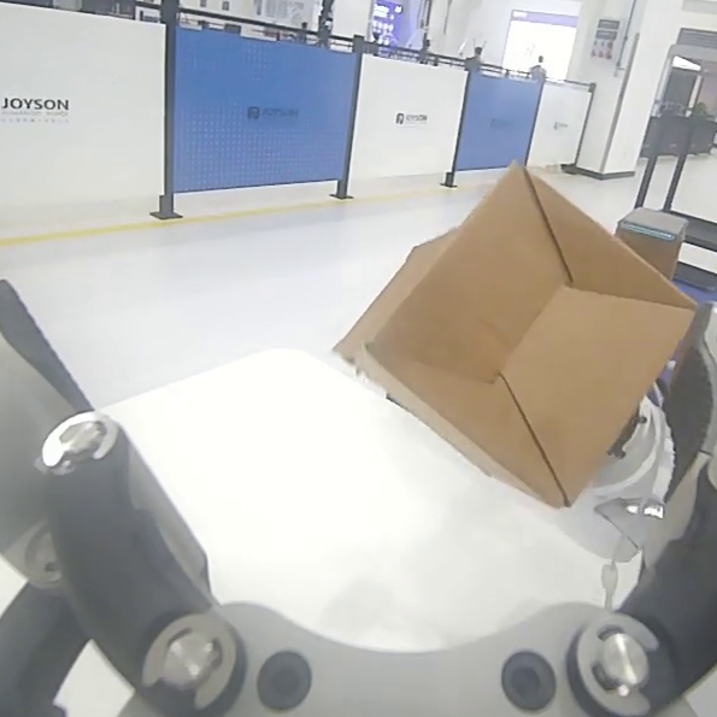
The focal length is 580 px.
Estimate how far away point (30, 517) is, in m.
0.076
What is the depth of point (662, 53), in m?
6.027
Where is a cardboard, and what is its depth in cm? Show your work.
Location: (656, 235)
Opposite edges: (617, 226), (679, 248)
Apparent size = sqrt((679 - 617)^2 + (248 - 226)^2) = 66 px
Real size ≈ 7.9 cm
Distance from the camera = focal length * real size / apparent size = 580 * 7.9 / 66 = 69.4 cm
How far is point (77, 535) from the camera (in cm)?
6.8
